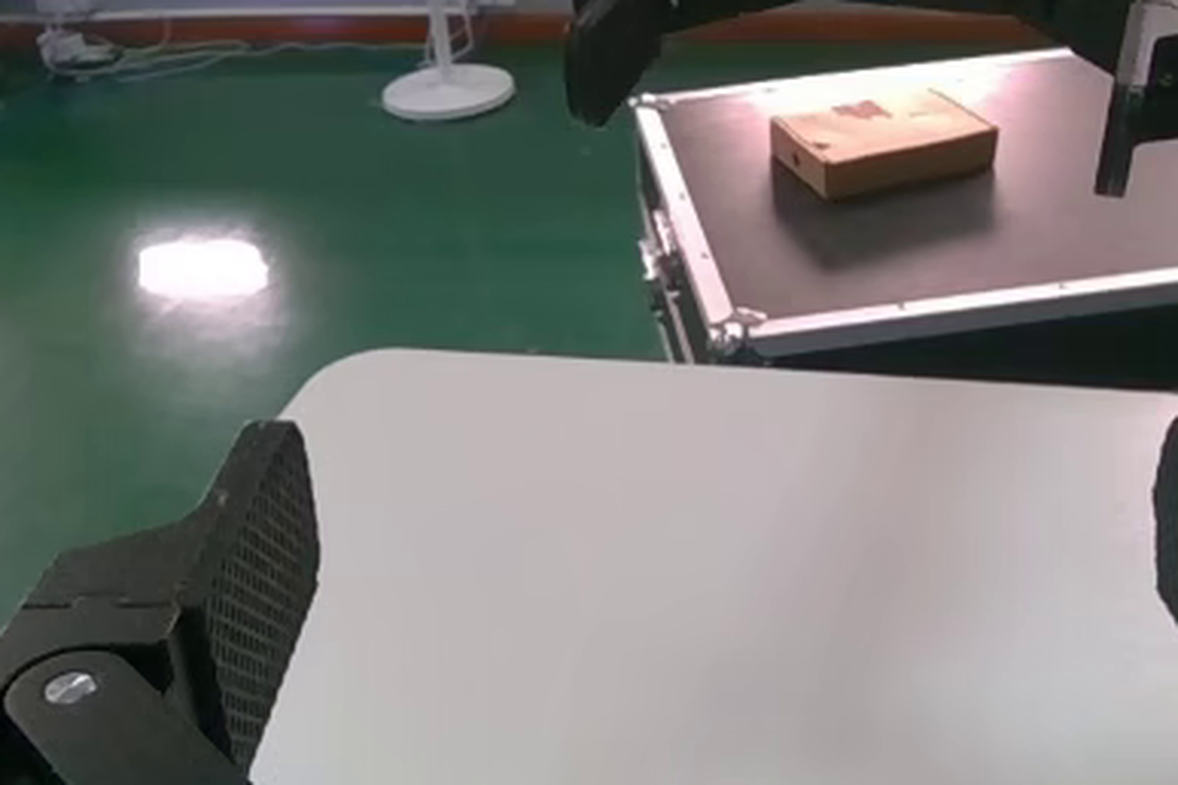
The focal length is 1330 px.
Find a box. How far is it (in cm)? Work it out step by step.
Pixel: (856, 147)
Endpoints: (782, 163), (988, 122)
Size in pixels = sqrt((988 - 782)^2 + (163 - 122)^2) = 210 px
Physical size ≈ 26.1 cm
Depth = focal length * physical size / size in pixels = 1330 * 26.1 / 210 = 165.3 cm
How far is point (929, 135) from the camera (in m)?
1.613
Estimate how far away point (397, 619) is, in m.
0.653
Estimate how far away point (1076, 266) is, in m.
1.428
